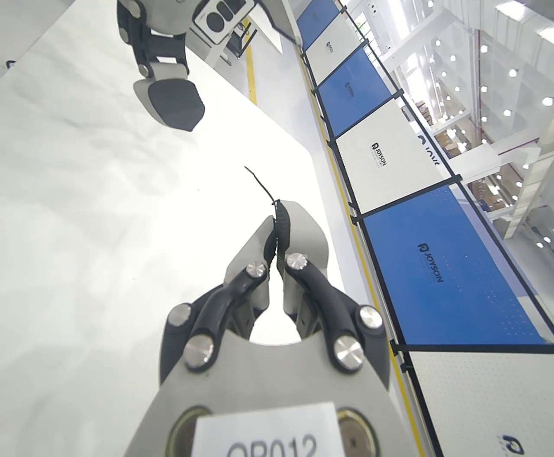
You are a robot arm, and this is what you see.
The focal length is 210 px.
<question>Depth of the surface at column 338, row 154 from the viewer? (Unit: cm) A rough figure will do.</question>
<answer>It's about 282 cm away.</answer>
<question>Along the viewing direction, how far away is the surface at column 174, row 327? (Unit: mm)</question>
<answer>Roughly 68 mm.</answer>
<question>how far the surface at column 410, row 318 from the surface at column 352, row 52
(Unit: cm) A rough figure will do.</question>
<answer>Straight line: 378 cm.</answer>
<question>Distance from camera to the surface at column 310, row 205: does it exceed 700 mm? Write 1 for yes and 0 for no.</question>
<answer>0</answer>
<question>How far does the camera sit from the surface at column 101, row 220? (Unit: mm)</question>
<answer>190 mm, roughly.</answer>
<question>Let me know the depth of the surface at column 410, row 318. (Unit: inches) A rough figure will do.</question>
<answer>I'd say 74 in.</answer>
